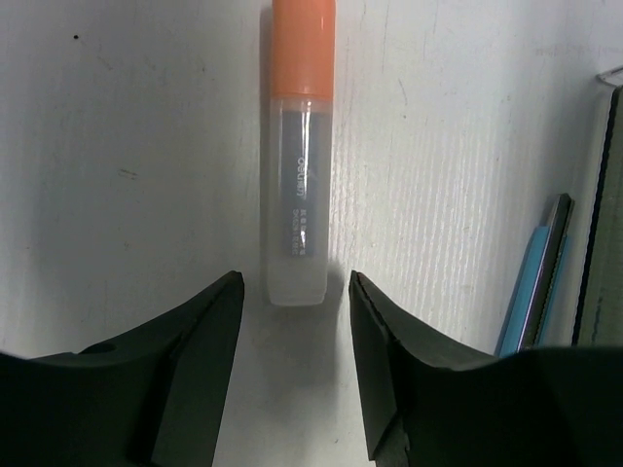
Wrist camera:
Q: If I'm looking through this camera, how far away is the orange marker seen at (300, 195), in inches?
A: 5.7 in
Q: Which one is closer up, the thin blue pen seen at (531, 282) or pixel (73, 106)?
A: Pixel (73, 106)
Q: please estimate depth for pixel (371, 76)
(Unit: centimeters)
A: 15.9 cm
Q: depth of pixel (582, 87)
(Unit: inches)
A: 7.3 in
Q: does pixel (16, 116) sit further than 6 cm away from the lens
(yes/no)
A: Yes
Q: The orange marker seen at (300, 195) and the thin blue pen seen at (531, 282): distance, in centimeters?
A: 11.8 cm
